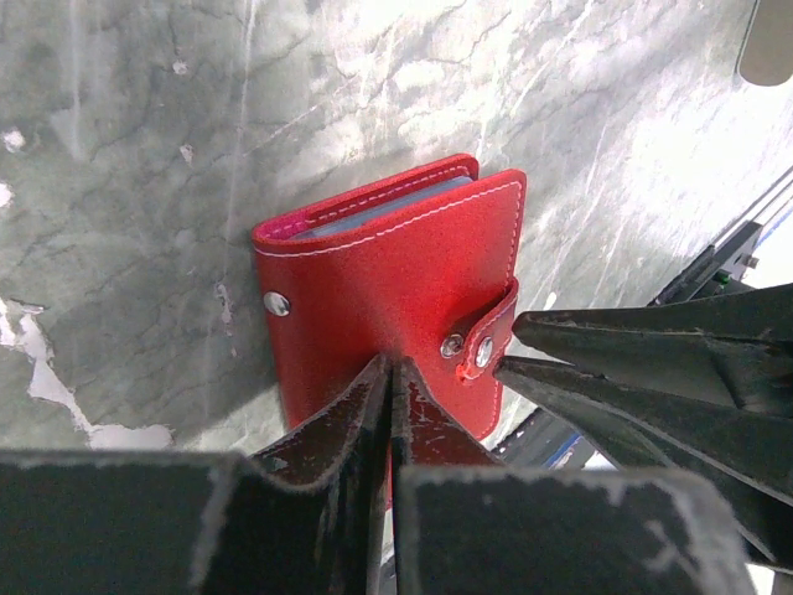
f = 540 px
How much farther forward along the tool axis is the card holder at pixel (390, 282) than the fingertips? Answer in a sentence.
Counting only the direction the gripper points, the card holder at pixel (390, 282) is ahead of the jaw tips by 0.007 m.
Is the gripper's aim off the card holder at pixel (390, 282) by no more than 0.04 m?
Yes
